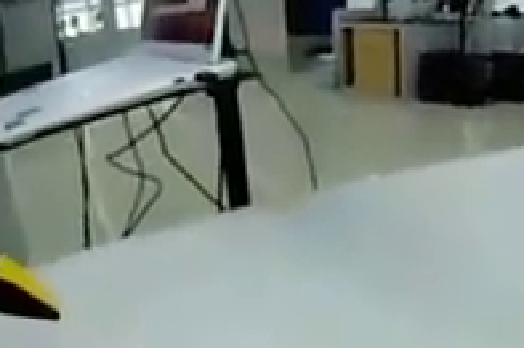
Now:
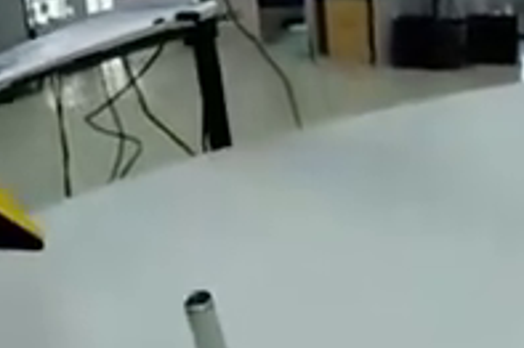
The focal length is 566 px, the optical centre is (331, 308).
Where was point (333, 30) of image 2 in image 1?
[360, 62]
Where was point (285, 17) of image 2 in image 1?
[314, 45]
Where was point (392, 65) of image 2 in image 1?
[417, 98]
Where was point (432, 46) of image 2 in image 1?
[457, 82]
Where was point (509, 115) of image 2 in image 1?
[520, 183]
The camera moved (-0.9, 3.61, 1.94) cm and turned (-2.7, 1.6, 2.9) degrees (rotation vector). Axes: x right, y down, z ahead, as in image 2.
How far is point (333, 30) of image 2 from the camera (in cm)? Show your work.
Match in image 1: (360, 62)
Lens distortion: too large to triangulate
Depth ≈ 487.5 cm
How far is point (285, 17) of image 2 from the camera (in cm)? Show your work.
Match in image 1: (314, 45)
Lens distortion: too large to triangulate
Depth ≈ 534.9 cm
